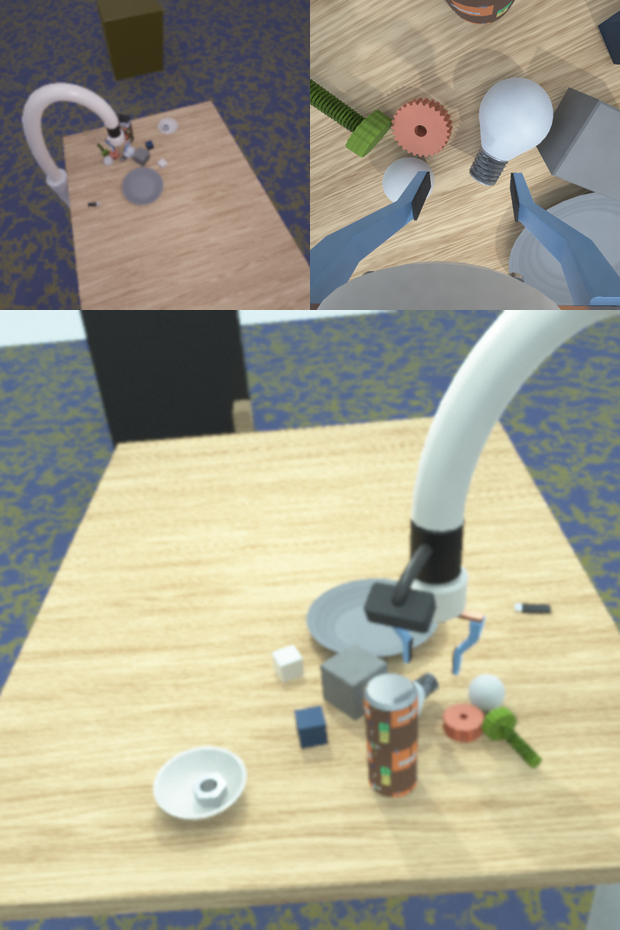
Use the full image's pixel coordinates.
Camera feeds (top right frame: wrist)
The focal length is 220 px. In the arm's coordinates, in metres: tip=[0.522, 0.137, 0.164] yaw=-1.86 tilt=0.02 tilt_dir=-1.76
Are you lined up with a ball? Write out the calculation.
Ball: pixel (403, 176)
Going straight down, the gripper lands at: (475, 139)
Error right in the image ≈ -0.055 m
Error up in the image ≈ -0.018 m
Image right, in the arm's axes = (cos(yaw), sin(yaw)) = (cos(-1.86), sin(-1.86)) = (-0.285, -0.958)
Image up, in the arm's axes = (-sin(yaw), cos(yaw)) = (0.958, -0.285)
Move = error right * image right + error up * image up = -0.055 * (-0.285, -0.958) + (-0.018) * (0.958, -0.285) = (-0.002, 0.058) m
Goal = tip + move = (0.522, 0.137) + (-0.002, 0.058) = (0.520, 0.195) m
Distance to move = sqrt((-0.002)^2 + 0.058^2) = 0.058 m
Lined up (within 0.02 m)? 0.058 >= 0.02, so no
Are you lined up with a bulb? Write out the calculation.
Bulb: pixel (509, 125)
Going straight down, the gripper lands at: (475, 139)
Error right in the image ≈ 0.024 m
Error up in the image ≈ 0.030 m
Image right, in the arm's axes = (cos(yaw), sin(yaw)) = (cos(-1.86), sin(-1.86)) = (-0.285, -0.958)
Image up, in the arm's axes = (-sin(yaw), cos(yaw)) = (0.958, -0.285)
Move = error right * image right + error up * image up = 0.024 * (-0.285, -0.958) + 0.030 * (0.958, -0.285) = (0.022, -0.032) m
Goal = tip + move = (0.522, 0.137) + (0.022, -0.032) = (0.544, 0.105) m
Distance to move = sqrt(0.022^2 + (-0.032)^2) = 0.039 m
Lined up (within 0.02 m)? 0.039 >= 0.02, so no
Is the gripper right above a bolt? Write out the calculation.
Bolt: pixel (338, 112)
Going straight down, the gripper lands at: (475, 139)
Error right in the image ≈ -0.099 m
Error up in the image ≈ 0.029 m
Image right, in the arm's axes = (cos(yaw), sin(yaw)) = (cos(-1.86), sin(-1.86)) = (-0.285, -0.958)
Image up, in the arm's axes = (-sin(yaw), cos(yaw)) = (0.958, -0.285)
Move = error right * image right + error up * image up = -0.099 * (-0.285, -0.958) + 0.029 * (0.958, -0.285) = (0.056, 0.087) m
Goal = tip + move = (0.522, 0.137) + (0.056, 0.087) = (0.578, 0.224) m
Distance to move = sqrt(0.056^2 + 0.087^2) = 0.103 m
Lined up (within 0.02 m)? 0.103 >= 0.02, so no
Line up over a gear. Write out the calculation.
Gear: pixel (418, 134)
Going straight down, the gripper lands at: (475, 139)
Error right in the image ≈ -0.047 m
Error up in the image ≈ 0.009 m
Image right, in the arm's axes = (cos(yaw), sin(yaw)) = (cos(-1.86), sin(-1.86)) = (-0.285, -0.958)
Image up, in the arm's axes = (-sin(yaw), cos(yaw)) = (0.958, -0.285)
Move = error right * image right + error up * image up = -0.047 * (-0.285, -0.958) + 0.009 * (0.958, -0.285) = (0.022, 0.042) m
Goal = tip + move = (0.522, 0.137) + (0.022, 0.042) = (0.544, 0.179) m
Distance to move = sqrt(0.022^2 + 0.042^2) = 0.047 m
Lined up before the move (within 0.02 m)? 0.047 >= 0.02, so no
